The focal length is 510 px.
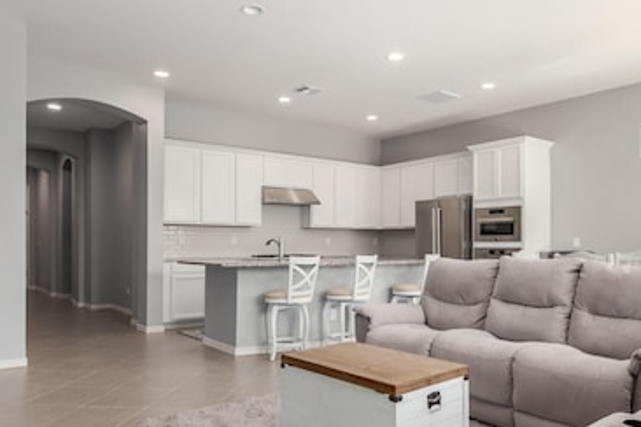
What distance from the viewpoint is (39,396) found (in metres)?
3.55

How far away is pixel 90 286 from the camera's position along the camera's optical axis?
838cm

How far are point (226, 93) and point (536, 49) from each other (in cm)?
363

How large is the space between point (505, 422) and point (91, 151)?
25.1 feet

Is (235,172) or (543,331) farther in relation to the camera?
(235,172)

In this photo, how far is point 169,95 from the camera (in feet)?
22.1

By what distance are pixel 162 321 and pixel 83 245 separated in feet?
10.1

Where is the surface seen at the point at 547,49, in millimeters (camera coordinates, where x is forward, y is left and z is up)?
(4965, -2200, 1572)

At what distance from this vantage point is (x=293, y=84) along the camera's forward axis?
6211mm

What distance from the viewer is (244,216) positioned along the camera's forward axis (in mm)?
7369

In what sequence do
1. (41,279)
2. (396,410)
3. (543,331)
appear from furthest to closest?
(41,279)
(543,331)
(396,410)

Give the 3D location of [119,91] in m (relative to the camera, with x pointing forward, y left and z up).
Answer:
(6.02, 2.25, 1.36)

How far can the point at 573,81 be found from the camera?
5901mm

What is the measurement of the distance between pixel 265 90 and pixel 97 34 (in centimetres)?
211

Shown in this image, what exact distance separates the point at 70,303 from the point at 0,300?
16.4 feet

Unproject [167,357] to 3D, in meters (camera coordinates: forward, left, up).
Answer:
(4.74, 1.41, -1.35)

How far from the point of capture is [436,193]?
25.7 ft

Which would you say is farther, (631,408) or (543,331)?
(543,331)

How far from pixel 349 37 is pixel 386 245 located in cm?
486

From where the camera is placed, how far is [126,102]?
610 cm

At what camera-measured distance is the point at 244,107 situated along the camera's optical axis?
7.29 metres

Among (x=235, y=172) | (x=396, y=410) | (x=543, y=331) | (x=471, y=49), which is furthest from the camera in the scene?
(x=235, y=172)
